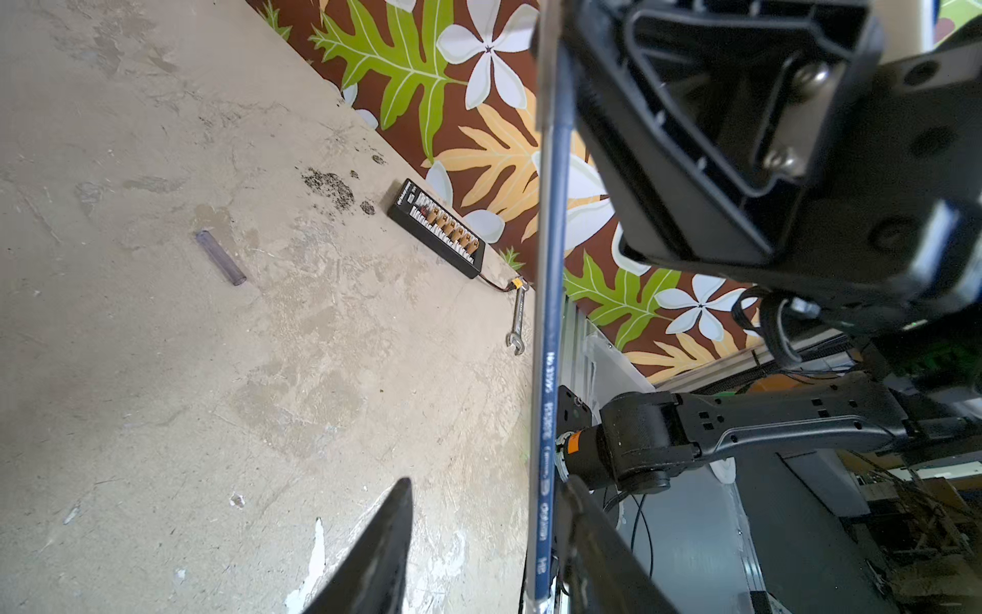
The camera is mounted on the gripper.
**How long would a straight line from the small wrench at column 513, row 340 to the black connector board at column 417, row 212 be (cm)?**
20.7 cm

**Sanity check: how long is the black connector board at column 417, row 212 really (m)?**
0.137 m

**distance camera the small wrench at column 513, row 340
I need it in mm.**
487 mm

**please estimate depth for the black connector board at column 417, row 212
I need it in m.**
0.447 m

